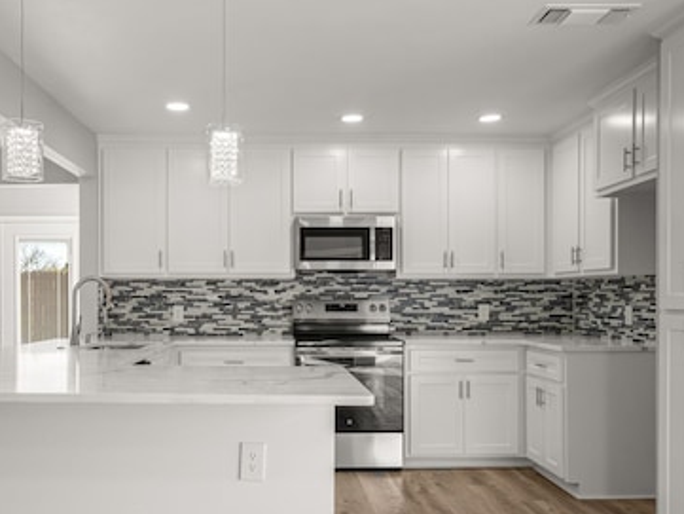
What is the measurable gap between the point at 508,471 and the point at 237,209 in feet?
8.44

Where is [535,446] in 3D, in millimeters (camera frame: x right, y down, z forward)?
(1243, 1231, 4609)

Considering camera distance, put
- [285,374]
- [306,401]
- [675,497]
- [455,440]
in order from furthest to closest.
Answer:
[455,440] > [675,497] > [285,374] > [306,401]

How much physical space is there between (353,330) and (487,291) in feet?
3.62

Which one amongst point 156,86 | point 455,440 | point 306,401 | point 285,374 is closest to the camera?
point 306,401

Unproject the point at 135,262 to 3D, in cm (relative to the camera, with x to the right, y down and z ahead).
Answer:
(-145, 4, 489)

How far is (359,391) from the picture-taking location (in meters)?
1.97

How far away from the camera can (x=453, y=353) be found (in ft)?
15.8

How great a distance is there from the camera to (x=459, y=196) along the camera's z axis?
5.18 meters

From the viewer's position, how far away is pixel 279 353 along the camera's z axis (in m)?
4.74

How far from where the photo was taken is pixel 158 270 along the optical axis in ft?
16.1

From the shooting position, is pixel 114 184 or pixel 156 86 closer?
pixel 156 86

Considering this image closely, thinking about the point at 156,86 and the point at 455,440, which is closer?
the point at 156,86

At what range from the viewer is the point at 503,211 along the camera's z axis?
17.1 feet

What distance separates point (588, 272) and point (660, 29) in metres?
1.74

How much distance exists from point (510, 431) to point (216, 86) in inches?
115

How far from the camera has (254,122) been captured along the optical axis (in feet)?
15.4

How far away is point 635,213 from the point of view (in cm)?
427

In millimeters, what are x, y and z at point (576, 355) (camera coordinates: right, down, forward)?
(1346, 576, 4173)

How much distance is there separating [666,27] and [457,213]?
7.23ft

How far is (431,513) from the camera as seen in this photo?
376 centimetres

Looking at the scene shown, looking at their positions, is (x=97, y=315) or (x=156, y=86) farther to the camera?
(x=97, y=315)

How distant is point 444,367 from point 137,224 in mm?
2337
